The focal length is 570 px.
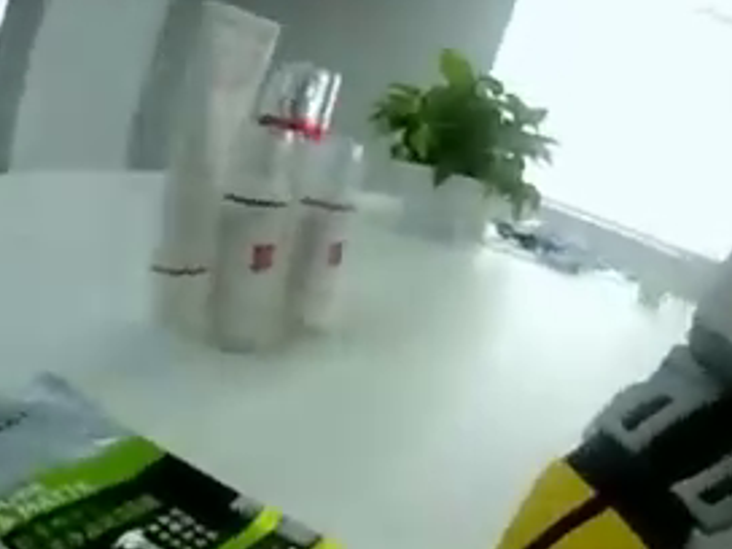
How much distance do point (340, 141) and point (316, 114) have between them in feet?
0.113

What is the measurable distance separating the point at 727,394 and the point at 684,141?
2394mm

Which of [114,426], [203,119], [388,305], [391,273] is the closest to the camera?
[114,426]

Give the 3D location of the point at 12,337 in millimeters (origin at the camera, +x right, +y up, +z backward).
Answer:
(-188, -18, -262)

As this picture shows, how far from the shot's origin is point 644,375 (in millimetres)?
506

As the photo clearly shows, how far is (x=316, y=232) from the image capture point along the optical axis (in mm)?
338

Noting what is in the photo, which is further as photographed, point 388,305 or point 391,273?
point 391,273

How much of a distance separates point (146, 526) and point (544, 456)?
197mm

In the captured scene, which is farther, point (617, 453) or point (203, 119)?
point (203, 119)

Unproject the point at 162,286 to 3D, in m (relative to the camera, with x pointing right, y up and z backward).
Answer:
(-0.117, -0.001, -0.319)

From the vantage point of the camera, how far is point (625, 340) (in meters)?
0.647

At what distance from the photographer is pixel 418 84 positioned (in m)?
2.649

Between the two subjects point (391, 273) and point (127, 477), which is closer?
point (127, 477)

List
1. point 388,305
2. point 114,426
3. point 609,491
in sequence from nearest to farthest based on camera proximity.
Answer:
point 609,491 → point 114,426 → point 388,305

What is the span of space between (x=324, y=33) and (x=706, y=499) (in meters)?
3.099

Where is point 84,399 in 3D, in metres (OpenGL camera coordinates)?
(-0.119, -0.044, -0.216)

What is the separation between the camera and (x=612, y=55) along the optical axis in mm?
2301

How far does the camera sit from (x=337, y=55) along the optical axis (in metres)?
2.859

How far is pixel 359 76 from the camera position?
2795 millimetres

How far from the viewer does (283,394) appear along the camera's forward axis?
0.268m

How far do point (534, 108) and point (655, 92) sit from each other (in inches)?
60.78

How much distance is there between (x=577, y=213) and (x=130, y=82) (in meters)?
2.243

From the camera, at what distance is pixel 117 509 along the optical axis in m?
0.155
